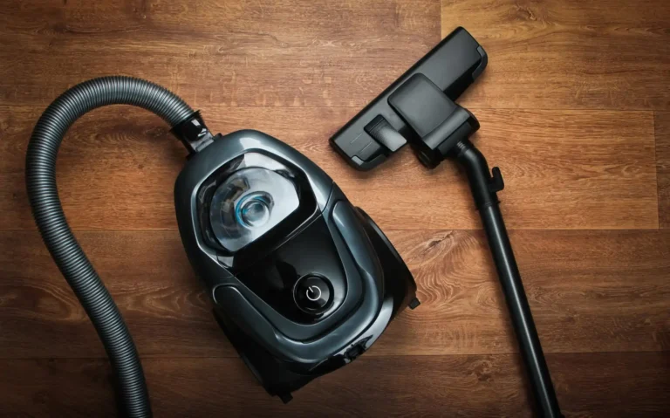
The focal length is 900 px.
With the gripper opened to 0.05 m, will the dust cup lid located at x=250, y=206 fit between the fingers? no
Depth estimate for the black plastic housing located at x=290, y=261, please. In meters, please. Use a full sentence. In this image, the depth of the black plastic housing located at x=290, y=261 is roughly 1.191 m.
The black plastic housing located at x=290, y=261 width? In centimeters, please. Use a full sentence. Measured across, the black plastic housing located at x=290, y=261 comes to 24.2 cm.
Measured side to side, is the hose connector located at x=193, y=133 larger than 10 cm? no
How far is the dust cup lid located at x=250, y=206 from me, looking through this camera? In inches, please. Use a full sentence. The dust cup lid located at x=250, y=206 appears at a camera distance of 47.3 in.
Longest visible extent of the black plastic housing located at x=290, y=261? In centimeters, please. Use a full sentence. The maximum extent of the black plastic housing located at x=290, y=261 is roughly 34.5 cm.
